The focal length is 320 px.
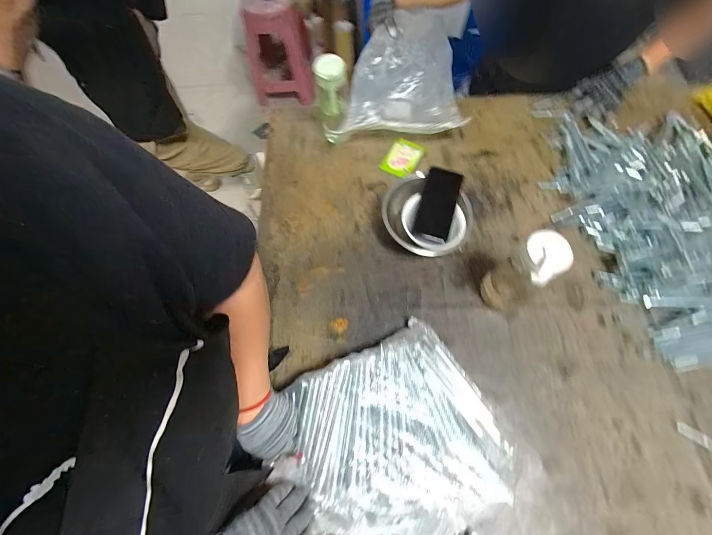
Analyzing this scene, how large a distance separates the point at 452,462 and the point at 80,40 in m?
1.42

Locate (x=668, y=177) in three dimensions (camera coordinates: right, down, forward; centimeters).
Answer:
(71.6, -20.5, 73.0)

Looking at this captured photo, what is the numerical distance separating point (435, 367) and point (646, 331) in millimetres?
441

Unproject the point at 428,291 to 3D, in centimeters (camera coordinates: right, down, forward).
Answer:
(15.5, 5.0, 67.7)

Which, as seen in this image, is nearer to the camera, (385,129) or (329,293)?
(329,293)

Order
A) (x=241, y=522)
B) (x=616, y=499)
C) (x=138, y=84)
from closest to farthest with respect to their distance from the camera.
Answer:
(x=241, y=522)
(x=616, y=499)
(x=138, y=84)

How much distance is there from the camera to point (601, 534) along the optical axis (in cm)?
50.8

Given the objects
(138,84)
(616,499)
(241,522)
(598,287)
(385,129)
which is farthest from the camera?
(138,84)

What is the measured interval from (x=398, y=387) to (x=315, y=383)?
138 mm

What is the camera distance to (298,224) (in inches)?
29.62

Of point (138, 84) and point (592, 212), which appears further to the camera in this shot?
point (138, 84)

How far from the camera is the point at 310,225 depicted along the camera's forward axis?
0.75 metres

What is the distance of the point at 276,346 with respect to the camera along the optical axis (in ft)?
2.12

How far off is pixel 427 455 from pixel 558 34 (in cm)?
118.3

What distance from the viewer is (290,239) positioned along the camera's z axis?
73.9cm

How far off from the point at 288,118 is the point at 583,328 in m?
0.94

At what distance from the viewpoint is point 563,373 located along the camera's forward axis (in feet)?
2.01

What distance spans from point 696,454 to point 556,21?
1.10 meters

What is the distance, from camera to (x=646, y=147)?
756 mm

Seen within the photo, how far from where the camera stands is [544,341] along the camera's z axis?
2.088ft

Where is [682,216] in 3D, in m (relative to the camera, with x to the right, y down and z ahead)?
(0.672, -0.105, 0.654)

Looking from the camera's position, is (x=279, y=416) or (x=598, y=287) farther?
(x=598, y=287)

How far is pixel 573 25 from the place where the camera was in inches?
36.93
